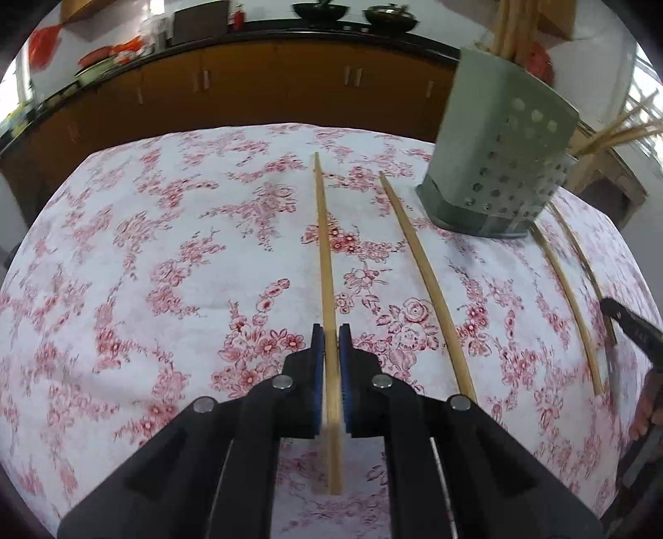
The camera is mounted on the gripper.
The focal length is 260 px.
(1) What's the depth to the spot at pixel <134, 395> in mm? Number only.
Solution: 94
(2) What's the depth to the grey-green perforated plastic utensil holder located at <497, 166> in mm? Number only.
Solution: 143
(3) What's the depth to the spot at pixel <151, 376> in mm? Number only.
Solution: 103
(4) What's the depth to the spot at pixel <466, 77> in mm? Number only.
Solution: 121
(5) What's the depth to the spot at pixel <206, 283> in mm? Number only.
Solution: 141
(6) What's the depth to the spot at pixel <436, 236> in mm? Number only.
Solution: 187
